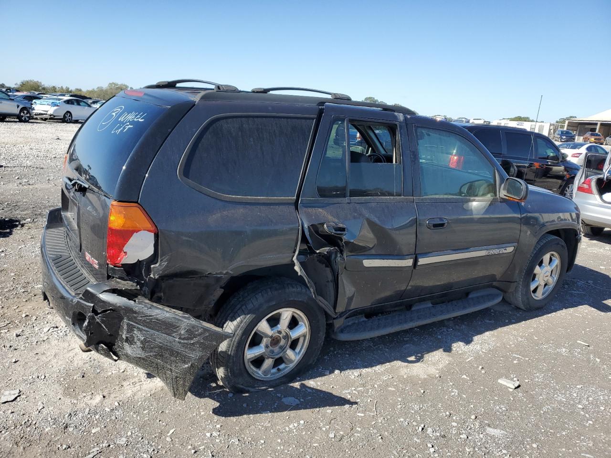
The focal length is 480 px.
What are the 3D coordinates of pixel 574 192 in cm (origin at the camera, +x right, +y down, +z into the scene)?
(479, -65, 858)

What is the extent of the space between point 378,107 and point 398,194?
0.72 m

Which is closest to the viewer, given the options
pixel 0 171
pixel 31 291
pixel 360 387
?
pixel 360 387

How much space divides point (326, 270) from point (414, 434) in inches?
46.4

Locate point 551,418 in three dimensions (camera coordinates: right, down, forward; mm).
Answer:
(1664, 1282, 3258)

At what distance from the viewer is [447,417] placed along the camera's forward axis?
3184 millimetres

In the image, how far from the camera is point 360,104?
371 cm

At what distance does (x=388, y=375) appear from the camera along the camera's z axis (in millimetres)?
3629

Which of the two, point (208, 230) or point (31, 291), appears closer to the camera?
point (208, 230)

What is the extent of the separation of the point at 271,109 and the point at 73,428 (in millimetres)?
2274

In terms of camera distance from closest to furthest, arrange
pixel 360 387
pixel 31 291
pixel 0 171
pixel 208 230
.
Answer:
pixel 208 230 < pixel 360 387 < pixel 31 291 < pixel 0 171

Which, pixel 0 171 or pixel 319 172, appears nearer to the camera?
pixel 319 172

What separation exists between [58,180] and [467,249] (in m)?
8.40

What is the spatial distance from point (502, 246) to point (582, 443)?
1.80 meters

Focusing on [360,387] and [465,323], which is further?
[465,323]

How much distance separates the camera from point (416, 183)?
3.77 meters

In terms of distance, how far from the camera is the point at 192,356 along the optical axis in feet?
8.89

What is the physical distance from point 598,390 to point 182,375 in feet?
10.1

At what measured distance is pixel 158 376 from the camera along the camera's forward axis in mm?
2764

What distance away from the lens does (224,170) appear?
2953 mm

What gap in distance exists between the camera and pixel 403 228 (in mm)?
3629

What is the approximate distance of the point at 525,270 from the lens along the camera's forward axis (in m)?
4.75

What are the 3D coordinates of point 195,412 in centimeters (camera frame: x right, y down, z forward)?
(-69, 115, 301)
